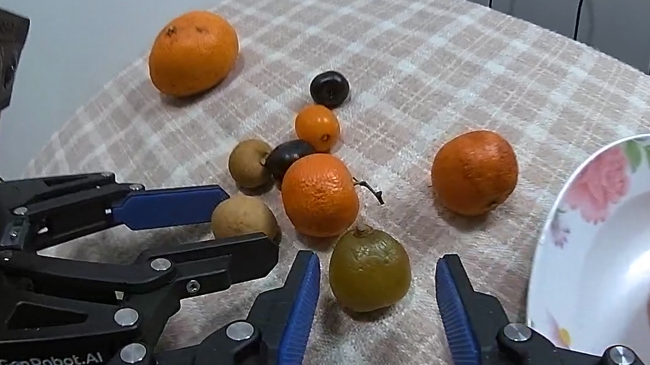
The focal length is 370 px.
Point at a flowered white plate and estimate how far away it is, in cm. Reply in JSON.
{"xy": [614, 225], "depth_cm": 13.5}
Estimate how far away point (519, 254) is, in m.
0.152
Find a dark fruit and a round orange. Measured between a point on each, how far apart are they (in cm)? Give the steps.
Dark fruit: at (330, 87), depth ≈ 21.5 cm
Round orange: at (192, 55), depth ≈ 22.2 cm
Offset in the image plane ≈ 10.4 cm
Depth offset = 22.2 - 21.5 = 0.7 cm
Distance = √(offset in the image plane² + depth offset²) = √(10.4² + 0.7²) = 10.4 cm
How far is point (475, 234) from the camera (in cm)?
16.1
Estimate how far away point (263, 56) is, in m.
0.271
